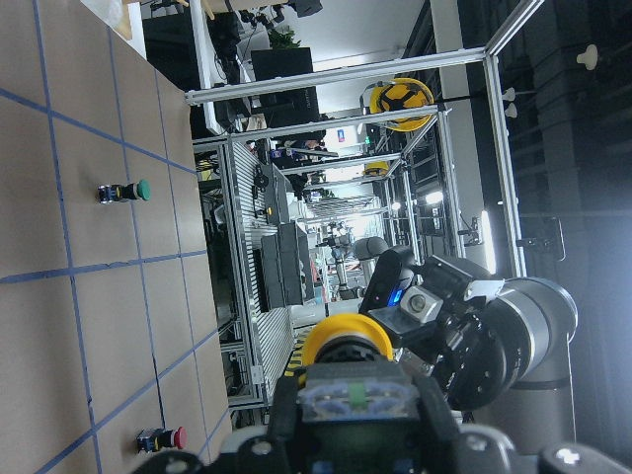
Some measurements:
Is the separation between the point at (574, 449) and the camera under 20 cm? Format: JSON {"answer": true}
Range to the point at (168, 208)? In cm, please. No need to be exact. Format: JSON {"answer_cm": 113}
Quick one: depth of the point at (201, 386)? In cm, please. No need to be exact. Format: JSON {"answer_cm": 120}
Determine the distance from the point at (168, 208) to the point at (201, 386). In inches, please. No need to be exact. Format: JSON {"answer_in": 19}
